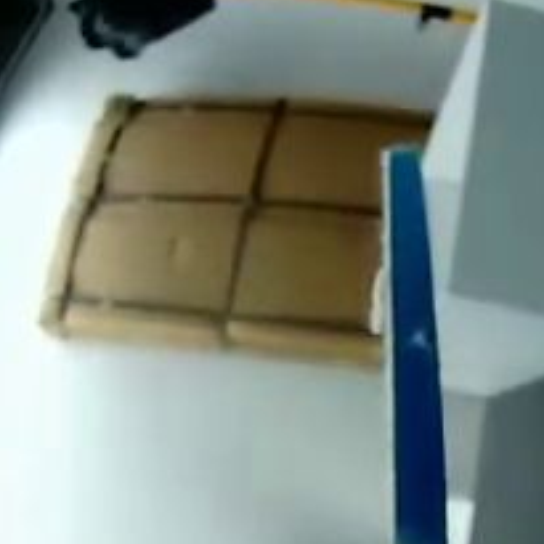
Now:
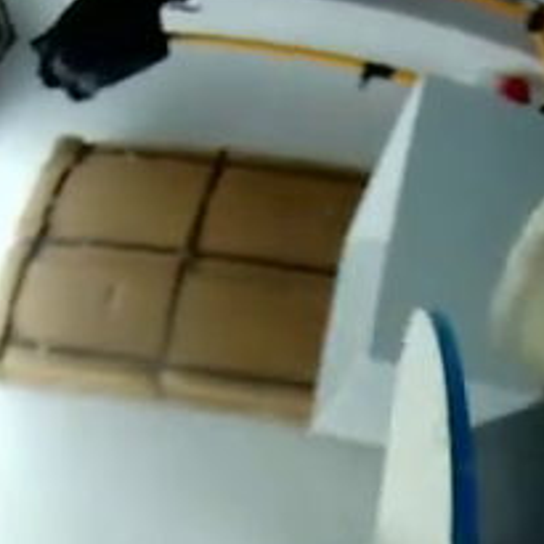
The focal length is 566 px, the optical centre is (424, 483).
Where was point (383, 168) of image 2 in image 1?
[450, 107]
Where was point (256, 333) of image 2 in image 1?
[325, 279]
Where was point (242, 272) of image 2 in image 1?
[308, 217]
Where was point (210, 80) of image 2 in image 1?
[261, 30]
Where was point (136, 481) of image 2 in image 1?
[206, 433]
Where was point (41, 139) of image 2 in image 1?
[90, 99]
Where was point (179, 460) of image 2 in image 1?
[249, 410]
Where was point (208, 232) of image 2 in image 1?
[271, 179]
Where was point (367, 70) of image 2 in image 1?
[424, 11]
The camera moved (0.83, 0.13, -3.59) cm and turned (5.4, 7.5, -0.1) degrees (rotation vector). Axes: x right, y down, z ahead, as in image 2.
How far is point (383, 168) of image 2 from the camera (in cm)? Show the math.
Match in image 1: (450, 107)
Lens distortion: too large to triangulate
Estimated depth ~ 56.9 cm
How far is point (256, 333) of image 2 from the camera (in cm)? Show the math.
Match in image 1: (325, 279)
Lens distortion: too large to triangulate
Estimated depth ~ 143.3 cm
